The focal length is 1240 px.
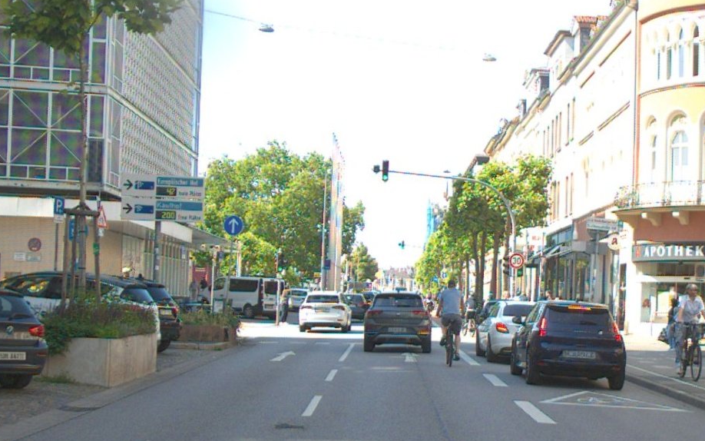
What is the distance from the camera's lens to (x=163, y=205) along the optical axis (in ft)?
106

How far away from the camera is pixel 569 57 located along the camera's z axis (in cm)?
7419

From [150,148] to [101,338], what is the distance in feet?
154

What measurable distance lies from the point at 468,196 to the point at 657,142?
9676 millimetres

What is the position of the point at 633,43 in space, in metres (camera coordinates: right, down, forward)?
(12.03, -7.22, 52.80)

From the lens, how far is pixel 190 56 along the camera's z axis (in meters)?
77.8

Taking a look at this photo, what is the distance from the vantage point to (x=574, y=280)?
2658 inches

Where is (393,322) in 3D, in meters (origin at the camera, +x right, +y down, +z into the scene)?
(1.04, 2.45, 31.38)

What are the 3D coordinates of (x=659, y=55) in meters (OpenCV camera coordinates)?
(12.61, -6.45, 50.62)

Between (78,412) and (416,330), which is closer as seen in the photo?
(78,412)

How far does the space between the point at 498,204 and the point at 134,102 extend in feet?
62.1

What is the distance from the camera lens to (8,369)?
17110mm

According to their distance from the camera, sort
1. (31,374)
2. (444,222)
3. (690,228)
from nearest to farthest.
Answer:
1. (31,374)
2. (690,228)
3. (444,222)

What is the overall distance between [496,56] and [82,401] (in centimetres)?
2906

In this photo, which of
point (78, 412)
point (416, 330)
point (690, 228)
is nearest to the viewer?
point (78, 412)

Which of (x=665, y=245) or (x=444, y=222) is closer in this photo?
(x=665, y=245)

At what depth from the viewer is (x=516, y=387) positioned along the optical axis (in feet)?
68.3

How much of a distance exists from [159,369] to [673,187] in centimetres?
3137

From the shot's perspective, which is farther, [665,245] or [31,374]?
[665,245]

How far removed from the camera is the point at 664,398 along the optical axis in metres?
20.4

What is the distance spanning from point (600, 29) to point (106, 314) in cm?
4273

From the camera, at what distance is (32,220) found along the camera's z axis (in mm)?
53123

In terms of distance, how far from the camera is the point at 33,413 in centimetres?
1570
